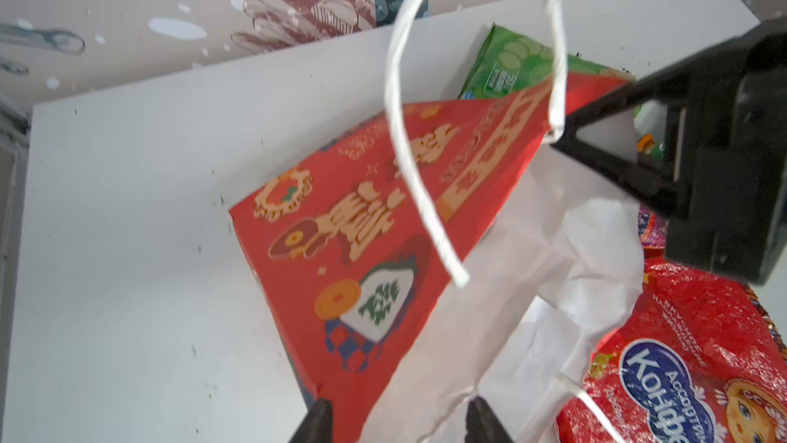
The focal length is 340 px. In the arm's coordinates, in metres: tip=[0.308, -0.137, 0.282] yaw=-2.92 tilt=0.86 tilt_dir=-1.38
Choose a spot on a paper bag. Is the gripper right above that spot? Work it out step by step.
Paper bag: at (360, 242)
Going straight down, the gripper lands at: (383, 385)
Gap right in the picture: about -0.016 m
Gap up in the picture: about 0.083 m
Picture right, in the arm's axes = (cos(yaw), sin(yaw)) = (cos(-2.92), sin(-2.92)) = (-0.976, -0.220)
Picture up, in the arm's axes = (-sin(yaw), cos(yaw)) = (0.220, -0.976)
Move = gap right * picture right + gap up * picture up = -0.016 * (-0.976, -0.220) + 0.083 * (0.220, -0.976) = (0.034, -0.077) m
Target = tip + move = (0.308, -0.137) + (0.034, -0.077) = (0.342, -0.214) m
Distance to move = sqrt(0.034^2 + (-0.077)^2) = 0.084 m
Lined up (within 0.02 m)? 0.084 >= 0.02, so no
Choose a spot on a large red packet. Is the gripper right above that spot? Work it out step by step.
Large red packet: at (695, 412)
Going straight down, the gripper lands at: (383, 385)
Gap right in the picture: about 0.273 m
Gap up in the picture: about -0.020 m
Picture right, in the arm's axes = (cos(yaw), sin(yaw)) = (cos(-2.92), sin(-2.92)) = (-0.976, -0.220)
Picture up, in the arm's axes = (-sin(yaw), cos(yaw)) = (0.220, -0.976)
Move = gap right * picture right + gap up * picture up = 0.273 * (-0.976, -0.220) + (-0.020) * (0.220, -0.976) = (-0.271, -0.041) m
Target = tip + move = (0.308, -0.137) + (-0.271, -0.041) = (0.037, -0.178) m
Distance to move = sqrt((-0.271)^2 + (-0.041)^2) = 0.274 m
Lined up (within 0.02 m)? 0.274 >= 0.02, so no
